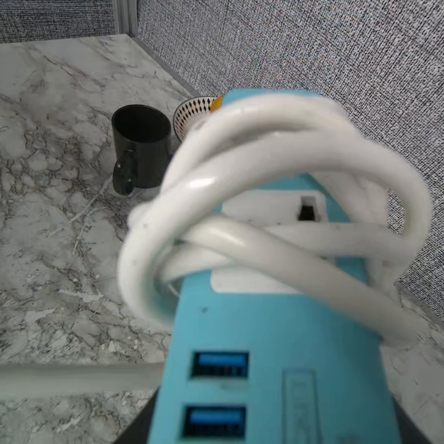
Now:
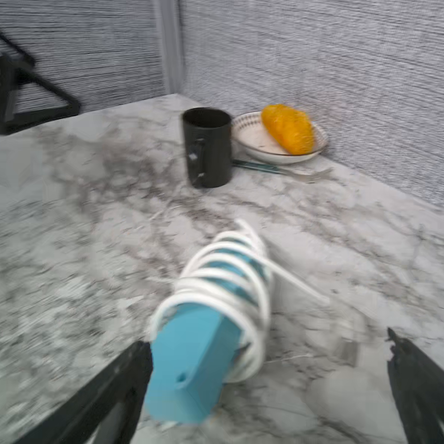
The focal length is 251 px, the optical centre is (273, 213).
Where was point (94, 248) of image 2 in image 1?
[5, 250]
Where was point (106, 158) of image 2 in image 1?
[25, 127]
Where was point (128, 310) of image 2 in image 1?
[37, 323]
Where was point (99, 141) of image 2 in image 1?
[18, 98]
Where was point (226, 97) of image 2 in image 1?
[183, 59]
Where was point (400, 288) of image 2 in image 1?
hidden
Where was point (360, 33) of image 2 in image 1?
[319, 61]
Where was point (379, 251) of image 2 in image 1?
hidden
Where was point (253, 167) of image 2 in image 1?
hidden
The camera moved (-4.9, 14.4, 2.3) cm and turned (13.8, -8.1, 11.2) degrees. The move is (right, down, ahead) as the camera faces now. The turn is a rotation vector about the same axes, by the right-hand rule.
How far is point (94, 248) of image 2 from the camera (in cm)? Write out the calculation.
Same point in image 1: (5, 250)
Lens distortion: small
With the camera's turn undone = (5, 250) rotated by (-13.8, 8.1, -11.2) degrees = (70, 353)
Parallax in y = 353 - 248 = 105 px
Pixels from centre = 353 - 213 = 140 px
Depth = (focal length * move down - pixels from centre * move ahead) / parallax = (251 * 14.4 - 140 * 2.3) / 105 = (3614.4 - 322) / 105 = 3292.4 / 105 = 31.4 cm
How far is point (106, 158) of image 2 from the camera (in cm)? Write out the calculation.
Same point in image 1: (25, 127)
Lens distortion: small, but non-square pixels can throw off triangulation
Depth by eye ~ 47.6 cm
